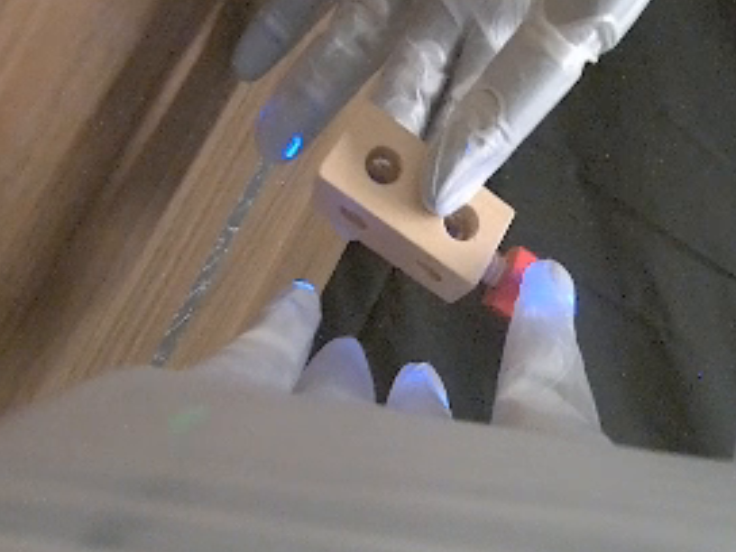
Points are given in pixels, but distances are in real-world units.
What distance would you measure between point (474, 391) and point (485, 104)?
1.456 feet

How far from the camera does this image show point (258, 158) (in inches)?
14.03

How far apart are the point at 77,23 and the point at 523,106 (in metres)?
0.14

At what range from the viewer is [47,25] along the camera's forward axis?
0.20 metres

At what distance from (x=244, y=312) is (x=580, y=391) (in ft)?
1.14

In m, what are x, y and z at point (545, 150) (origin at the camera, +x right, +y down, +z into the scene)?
(0.194, -0.125, 0.632)

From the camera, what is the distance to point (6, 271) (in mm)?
227

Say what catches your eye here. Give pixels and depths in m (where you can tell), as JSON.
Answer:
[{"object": "wooden block", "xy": [415, 217], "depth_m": 0.197}, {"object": "screw", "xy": [512, 271]}]

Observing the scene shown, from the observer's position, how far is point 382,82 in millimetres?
223

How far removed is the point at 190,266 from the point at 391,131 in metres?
0.17

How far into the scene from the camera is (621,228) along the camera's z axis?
612 mm

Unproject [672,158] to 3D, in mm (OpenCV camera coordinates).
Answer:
(337, -121, 620)

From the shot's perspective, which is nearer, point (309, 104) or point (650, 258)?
point (309, 104)

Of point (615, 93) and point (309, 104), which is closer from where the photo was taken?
point (309, 104)

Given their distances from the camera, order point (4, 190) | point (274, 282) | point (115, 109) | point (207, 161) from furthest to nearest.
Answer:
point (274, 282) > point (207, 161) > point (115, 109) > point (4, 190)

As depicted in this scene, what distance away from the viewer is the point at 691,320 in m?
0.59

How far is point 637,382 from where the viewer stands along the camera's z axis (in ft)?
1.92

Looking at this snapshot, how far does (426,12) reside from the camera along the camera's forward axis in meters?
0.23
